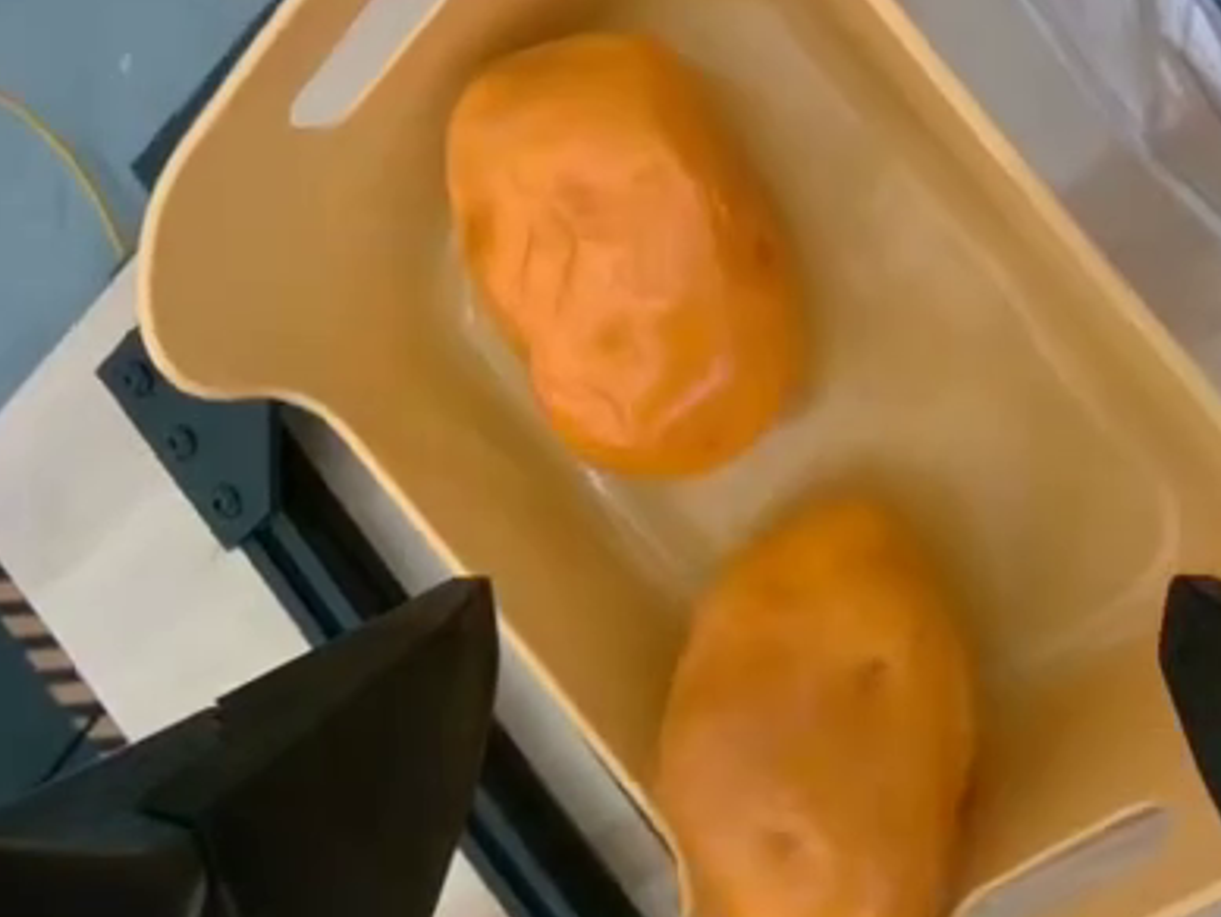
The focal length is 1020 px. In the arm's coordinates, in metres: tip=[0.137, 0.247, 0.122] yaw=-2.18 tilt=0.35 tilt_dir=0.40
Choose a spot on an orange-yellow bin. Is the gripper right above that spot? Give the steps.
Orange-yellow bin: at (1012, 397)
Spot straight below the gripper: (955, 448)
Error right in the picture ≈ 0.012 m
Error up in the picture ≈ 0.012 m
Picture right, in the arm's axes = (cos(yaw), sin(yaw)) = (cos(-2.18), sin(-2.18)) = (-0.572, -0.820)
Picture up, in the arm's axes = (-sin(yaw), cos(yaw)) = (0.820, -0.572)
Move = error right × picture right + error up × picture up = 0.012 × (-0.572, -0.820) + 0.012 × (0.820, -0.572) = (0.003, -0.017) m
Goal = tip + move = (0.137, 0.247) + (0.003, -0.017) = (0.140, 0.230) m
Length of the move = √(0.003² + (-0.017)²) = 0.017 m
Lined up (within 0.02 m)? 0.017 < 0.02, so yes
